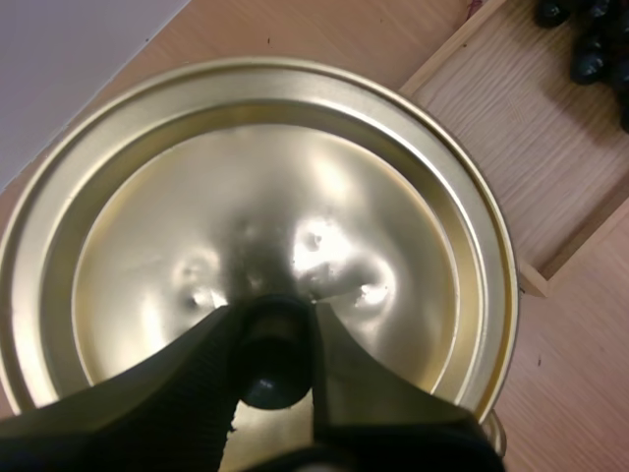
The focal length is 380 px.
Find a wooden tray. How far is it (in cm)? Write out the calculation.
Position in the image: (546, 142)
Endpoints: (464, 24), (599, 240)
Size in the image = √((599 - 464)² + (240 - 24)²) = 255 px
True size ≈ 16.2 cm
Depth = focal length × true size / size in the image = 380 × 16.2 / 255 = 24.1 cm
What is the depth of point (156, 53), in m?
0.257
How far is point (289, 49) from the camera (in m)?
0.260
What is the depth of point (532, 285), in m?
0.244
